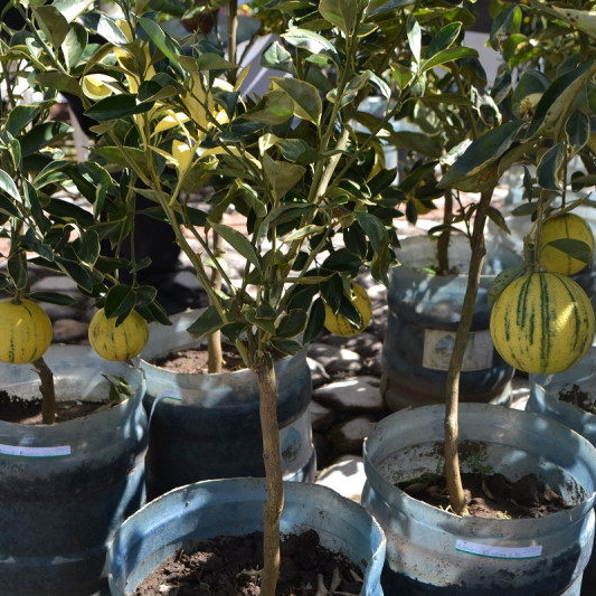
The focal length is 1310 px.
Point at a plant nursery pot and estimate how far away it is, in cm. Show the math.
Location: (240, 519)
Opposite edges: (115, 535), (377, 523)
Size in pixels = √((377 − 115)² + (535 − 523)²) = 262 px
Actual size ≈ 27.8 cm
Distance from the camera = focal length × actual size / size in pixels = 1310 × 27.8 / 262 = 139.0 cm
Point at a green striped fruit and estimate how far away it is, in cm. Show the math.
Location: (542, 323)
Opposite edges: (491, 329), (594, 317)
Size in pixels = √((594 − 491)² + (329 − 317)²) = 104 px
Actual size ≈ 10.0 cm
Distance from the camera = focal length × actual size / size in pixels = 1310 × 10.0 / 104 = 126.0 cm
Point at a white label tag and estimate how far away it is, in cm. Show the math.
Location: (499, 550)
Opposite edges: (456, 547), (540, 554)
Size in pixels = √((540 − 456)² + (554 − 547)²) = 84 px
Actual size ≈ 8.5 cm
Distance from the camera = focal length × actual size / size in pixels = 1310 × 8.5 / 84 = 132.6 cm
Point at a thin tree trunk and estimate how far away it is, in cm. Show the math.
Location: (457, 360)
Opposite edges: (451, 508), (482, 192)
Size in pixels = √((482 − 451)² + (508 − 192)²) = 318 px
Actual size ≈ 34.3 cm
Distance from the camera = focal length × actual size / size in pixels = 1310 × 34.3 / 318 = 141.3 cm
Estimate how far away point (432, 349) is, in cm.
194.6
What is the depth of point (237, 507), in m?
1.415
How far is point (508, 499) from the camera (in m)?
1.484
